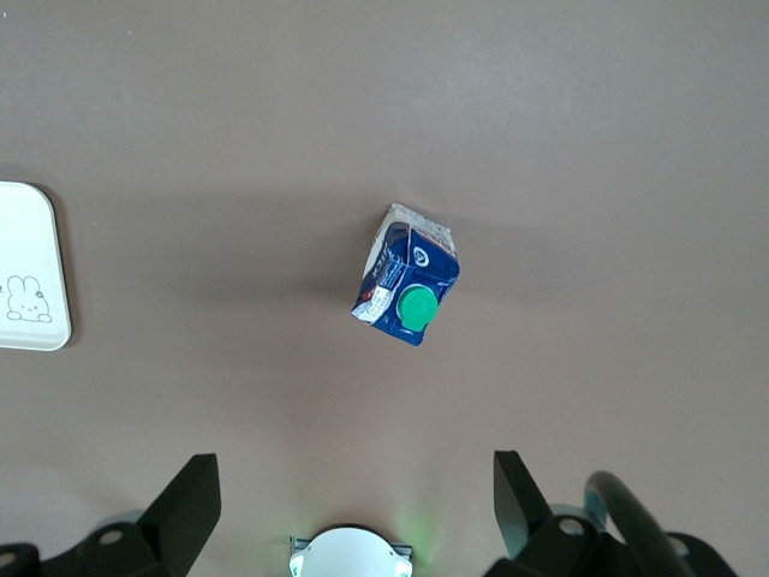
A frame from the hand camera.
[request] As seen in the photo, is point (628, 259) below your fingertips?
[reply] No
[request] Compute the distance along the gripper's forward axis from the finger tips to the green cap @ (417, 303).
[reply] Approx. 0.212 meters
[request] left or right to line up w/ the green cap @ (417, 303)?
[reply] Right
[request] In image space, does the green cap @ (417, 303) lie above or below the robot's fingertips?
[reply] Above
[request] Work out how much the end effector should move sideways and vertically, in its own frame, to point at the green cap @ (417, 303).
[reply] Right 0.037 meters / up 0.025 meters
